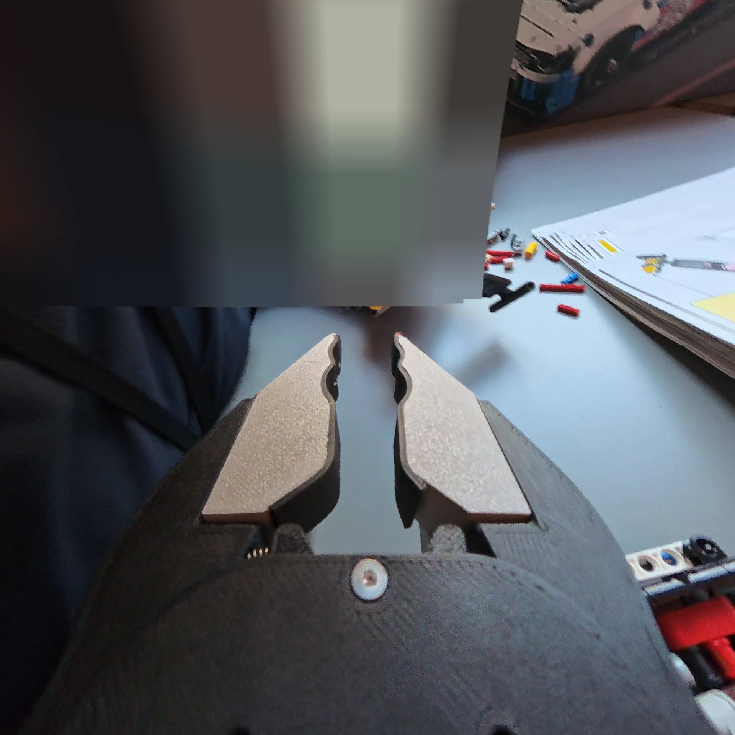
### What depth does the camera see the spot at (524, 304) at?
24.7 cm from the camera.

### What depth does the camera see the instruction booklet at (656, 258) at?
21.9 cm from the camera.

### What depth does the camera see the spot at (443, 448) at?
7.9 cm from the camera.

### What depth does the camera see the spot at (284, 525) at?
6.0 cm from the camera.

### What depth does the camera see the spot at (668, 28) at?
38.2 cm from the camera.

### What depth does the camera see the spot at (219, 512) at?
6.3 cm from the camera.

